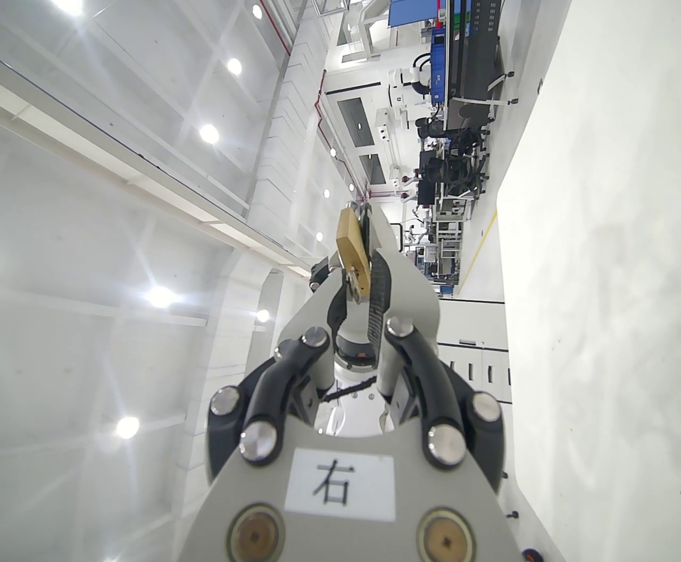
What is the Euclidean distance between the point at (613, 236) and the point at (196, 32)? [metres]
4.5

Work out how far the point at (273, 316) is from the camera's viewpoint. [metres]
4.5

Estimate the camera's range to the point at (373, 50). [metres]
5.1

What distance is the point at (490, 291) from the camera at? [metres]
3.5

